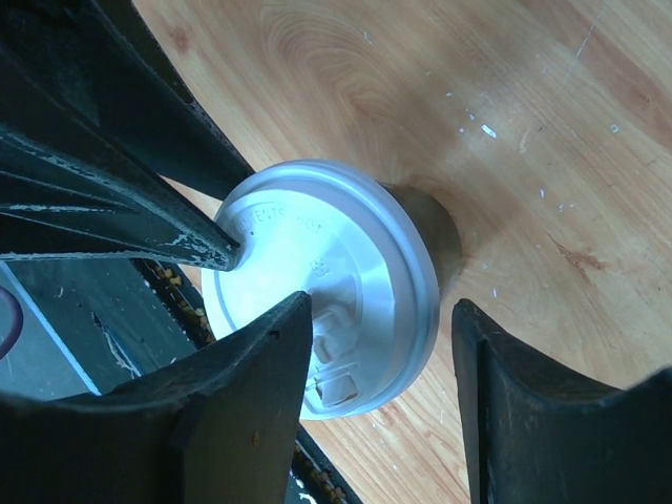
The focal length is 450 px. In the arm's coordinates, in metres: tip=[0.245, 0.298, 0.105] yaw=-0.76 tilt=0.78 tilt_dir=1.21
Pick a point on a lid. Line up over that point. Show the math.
Lid: pixel (324, 233)
Where the gripper would land: (381, 304)
Offset right in the image ≈ -0.012 m
Offset up in the image ≈ 0.024 m
Image right, in the arm's axes = (cos(yaw), sin(yaw)) = (cos(-0.76), sin(-0.76)) = (0.725, -0.689)
Image up, in the arm's axes = (-sin(yaw), cos(yaw)) = (0.689, 0.725)
Move = offset right × image right + offset up × image up = -0.012 × (0.725, -0.689) + 0.024 × (0.689, 0.725) = (0.008, 0.026) m
New position = tip + move = (0.245, 0.298) + (0.008, 0.026) = (0.253, 0.324) m
Length of the move = √(0.008² + 0.026²) = 0.027 m
Lined up already (within 0.02 m)? 0.027 ≥ 0.02, so no
